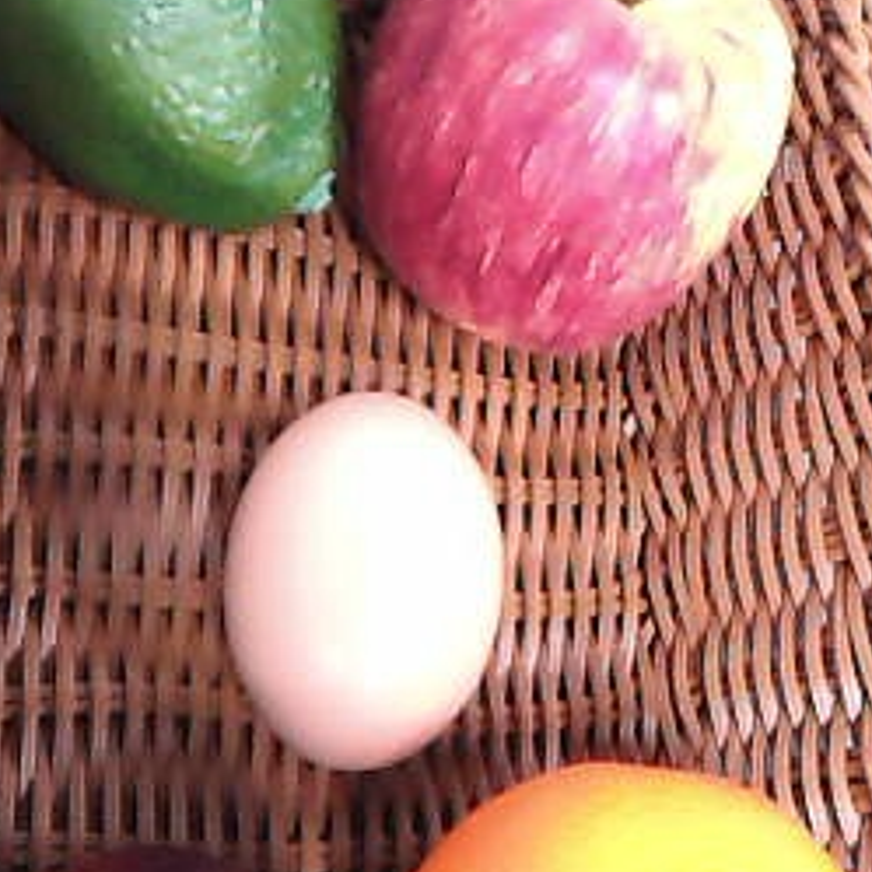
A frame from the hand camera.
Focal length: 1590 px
The egg — how wide is it in reality?

Looks like 1.7 inches.

Find the distance between the egg and the camera.

It's 9.4 inches away.

